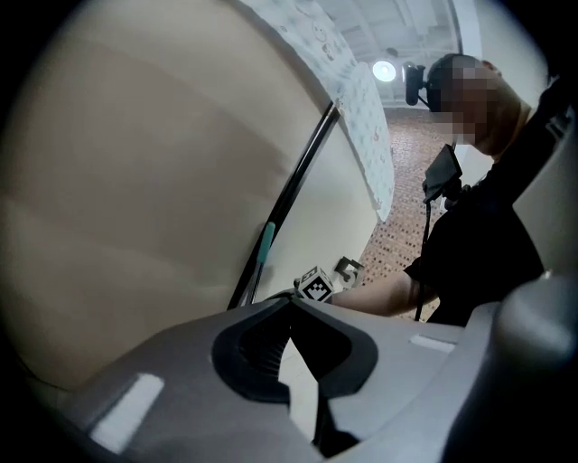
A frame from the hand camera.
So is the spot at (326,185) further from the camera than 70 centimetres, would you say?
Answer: No
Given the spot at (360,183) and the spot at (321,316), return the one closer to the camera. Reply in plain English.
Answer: It looks like the spot at (321,316) is nearer.
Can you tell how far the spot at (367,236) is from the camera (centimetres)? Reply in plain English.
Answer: 87.2 centimetres or so.
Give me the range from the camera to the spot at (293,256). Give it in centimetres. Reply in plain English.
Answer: Looks like 42.7 centimetres.
